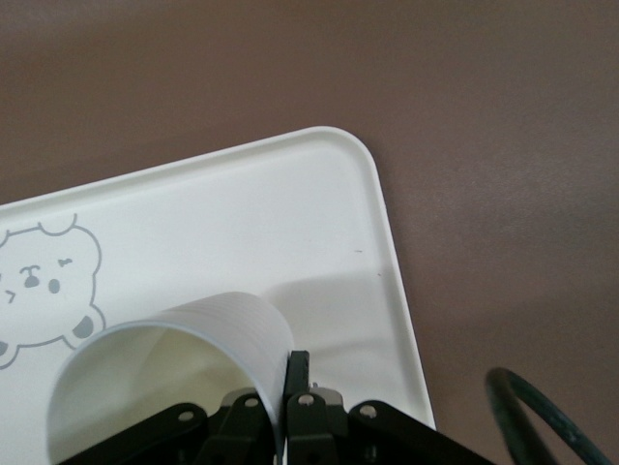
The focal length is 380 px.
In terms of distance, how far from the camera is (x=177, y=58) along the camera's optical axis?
0.811 feet

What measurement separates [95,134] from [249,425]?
0.229 m

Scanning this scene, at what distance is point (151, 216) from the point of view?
0.240 metres

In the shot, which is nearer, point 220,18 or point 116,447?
point 116,447

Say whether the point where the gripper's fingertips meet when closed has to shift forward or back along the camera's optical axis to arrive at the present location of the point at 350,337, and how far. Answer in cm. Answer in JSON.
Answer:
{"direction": "forward", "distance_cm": 6.0}

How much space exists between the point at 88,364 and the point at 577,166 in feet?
0.866

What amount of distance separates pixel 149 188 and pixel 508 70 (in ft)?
0.774

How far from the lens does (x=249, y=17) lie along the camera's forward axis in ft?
0.801

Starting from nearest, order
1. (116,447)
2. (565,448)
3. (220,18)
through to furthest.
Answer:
(116,447), (565,448), (220,18)

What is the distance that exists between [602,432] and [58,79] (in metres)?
0.403

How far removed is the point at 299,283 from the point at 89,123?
17.8 centimetres

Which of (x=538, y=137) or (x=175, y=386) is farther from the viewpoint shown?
(x=538, y=137)

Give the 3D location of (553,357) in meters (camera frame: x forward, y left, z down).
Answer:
(0.213, -0.139, 0.071)

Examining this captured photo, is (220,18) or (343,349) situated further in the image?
(220,18)

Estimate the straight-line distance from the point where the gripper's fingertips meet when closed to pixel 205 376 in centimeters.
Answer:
4.7

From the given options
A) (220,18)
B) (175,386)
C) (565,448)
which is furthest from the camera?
(220,18)

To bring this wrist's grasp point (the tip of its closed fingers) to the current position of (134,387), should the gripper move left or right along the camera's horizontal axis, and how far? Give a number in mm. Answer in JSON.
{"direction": "left", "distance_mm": 59}

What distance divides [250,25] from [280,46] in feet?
0.086

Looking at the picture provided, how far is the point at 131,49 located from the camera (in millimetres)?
251

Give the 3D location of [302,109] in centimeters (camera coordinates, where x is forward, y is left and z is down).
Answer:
(23.7, 0.6, -7.8)

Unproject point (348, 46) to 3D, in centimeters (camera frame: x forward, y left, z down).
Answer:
(23.7, -2.3, -11.9)

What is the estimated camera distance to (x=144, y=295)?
0.238 m

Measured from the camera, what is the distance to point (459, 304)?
22.0 centimetres

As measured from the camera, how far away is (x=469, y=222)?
22.3 cm

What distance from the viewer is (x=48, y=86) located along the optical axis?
0.839ft

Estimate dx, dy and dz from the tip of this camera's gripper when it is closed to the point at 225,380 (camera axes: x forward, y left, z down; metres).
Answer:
(0.027, 0.033, 0.015)

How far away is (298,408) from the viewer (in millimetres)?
114
